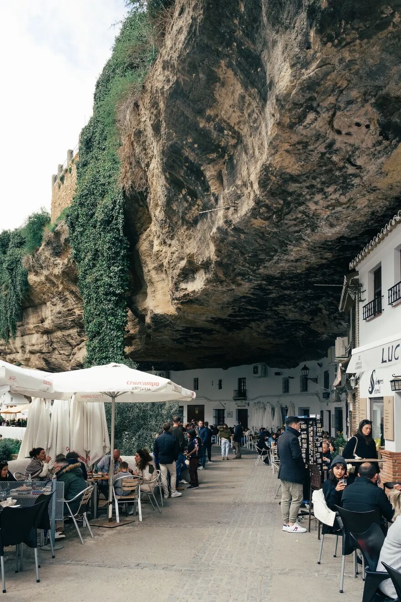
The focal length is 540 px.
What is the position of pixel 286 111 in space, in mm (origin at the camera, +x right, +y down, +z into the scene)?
(1391, -3058, 8727)

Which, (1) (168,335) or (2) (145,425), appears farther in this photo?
(1) (168,335)

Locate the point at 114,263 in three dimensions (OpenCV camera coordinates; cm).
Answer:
(-306, -134, 1931)

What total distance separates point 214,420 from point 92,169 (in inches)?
683

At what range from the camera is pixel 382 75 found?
7.85 m

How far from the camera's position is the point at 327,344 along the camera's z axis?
76.5ft

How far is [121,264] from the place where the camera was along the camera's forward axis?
758 inches

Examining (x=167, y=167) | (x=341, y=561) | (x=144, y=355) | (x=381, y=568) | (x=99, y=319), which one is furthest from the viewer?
(x=144, y=355)

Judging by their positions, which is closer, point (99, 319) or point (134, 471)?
point (134, 471)

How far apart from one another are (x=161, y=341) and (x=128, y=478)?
14267 mm

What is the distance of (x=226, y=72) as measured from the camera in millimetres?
10523

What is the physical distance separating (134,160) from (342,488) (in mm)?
12995

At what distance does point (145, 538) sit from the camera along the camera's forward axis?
8.02 metres

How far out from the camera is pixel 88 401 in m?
10.7

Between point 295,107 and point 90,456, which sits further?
point 90,456

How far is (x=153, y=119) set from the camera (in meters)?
13.5

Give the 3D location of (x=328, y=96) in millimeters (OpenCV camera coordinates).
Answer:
(1977, -3152, 8312)

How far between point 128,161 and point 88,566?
45.0 ft

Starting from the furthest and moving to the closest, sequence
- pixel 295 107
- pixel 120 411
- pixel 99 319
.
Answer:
pixel 99 319, pixel 120 411, pixel 295 107

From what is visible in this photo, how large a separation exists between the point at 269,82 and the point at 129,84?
885cm

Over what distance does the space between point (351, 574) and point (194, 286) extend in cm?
1108

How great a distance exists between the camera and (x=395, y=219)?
30.8 feet

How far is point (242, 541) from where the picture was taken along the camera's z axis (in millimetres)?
7844
